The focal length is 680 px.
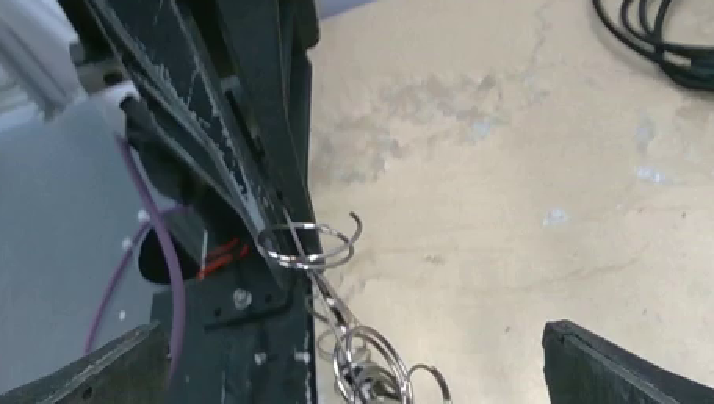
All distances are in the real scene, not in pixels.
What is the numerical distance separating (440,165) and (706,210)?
0.193m

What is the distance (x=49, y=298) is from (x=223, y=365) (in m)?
0.201

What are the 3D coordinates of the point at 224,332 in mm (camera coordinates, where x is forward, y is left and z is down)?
(495, 96, 95)

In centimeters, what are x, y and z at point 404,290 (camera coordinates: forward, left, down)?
(47.4, -3.3, 6.1)

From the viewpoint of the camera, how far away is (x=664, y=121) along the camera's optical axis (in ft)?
1.594

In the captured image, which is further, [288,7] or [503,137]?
[503,137]

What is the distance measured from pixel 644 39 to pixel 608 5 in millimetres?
66

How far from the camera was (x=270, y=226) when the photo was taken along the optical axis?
17.1 cm

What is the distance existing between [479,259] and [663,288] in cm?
11.7

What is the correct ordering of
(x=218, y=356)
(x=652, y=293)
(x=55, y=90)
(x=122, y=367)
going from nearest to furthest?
(x=122, y=367)
(x=652, y=293)
(x=218, y=356)
(x=55, y=90)

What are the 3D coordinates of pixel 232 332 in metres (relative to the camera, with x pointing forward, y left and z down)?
(0.494, 0.090, 0.094)

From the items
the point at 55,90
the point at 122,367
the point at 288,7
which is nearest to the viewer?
the point at 122,367

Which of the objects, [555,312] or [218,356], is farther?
[218,356]

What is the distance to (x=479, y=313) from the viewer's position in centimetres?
44.1

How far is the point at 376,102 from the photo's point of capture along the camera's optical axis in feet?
2.004

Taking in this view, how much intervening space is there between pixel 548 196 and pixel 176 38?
370mm

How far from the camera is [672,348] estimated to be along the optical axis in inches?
15.12

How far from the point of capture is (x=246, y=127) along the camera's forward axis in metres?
0.169

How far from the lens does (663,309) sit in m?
0.401

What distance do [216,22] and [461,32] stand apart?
0.500m

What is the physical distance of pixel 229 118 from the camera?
0.542ft

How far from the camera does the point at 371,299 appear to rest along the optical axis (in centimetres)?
47.8

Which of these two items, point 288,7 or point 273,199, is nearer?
point 273,199
